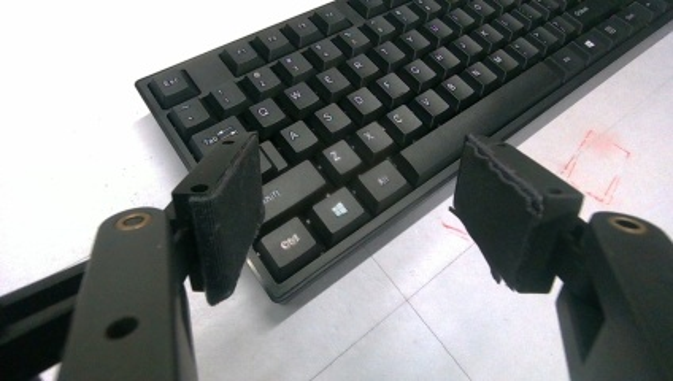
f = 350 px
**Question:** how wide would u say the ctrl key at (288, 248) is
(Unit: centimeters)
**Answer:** 2.0

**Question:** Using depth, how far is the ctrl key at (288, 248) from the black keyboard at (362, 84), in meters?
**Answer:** 0.093

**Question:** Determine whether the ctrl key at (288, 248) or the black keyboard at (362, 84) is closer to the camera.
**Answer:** ctrl key

